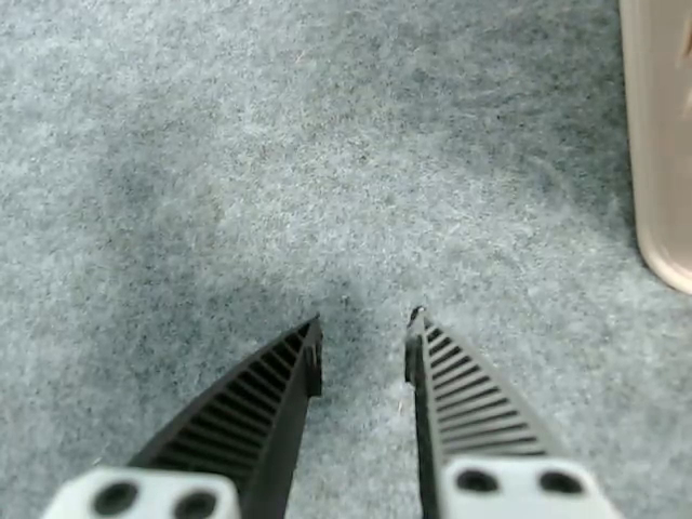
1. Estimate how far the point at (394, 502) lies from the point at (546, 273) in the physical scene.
8.0 cm.
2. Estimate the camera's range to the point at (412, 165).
16.4 cm.
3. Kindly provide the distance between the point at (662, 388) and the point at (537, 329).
3.5 cm.
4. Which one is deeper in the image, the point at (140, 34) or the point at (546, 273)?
The point at (140, 34).
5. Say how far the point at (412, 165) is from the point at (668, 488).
11.6 cm.
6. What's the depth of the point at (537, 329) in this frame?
14.4 cm.
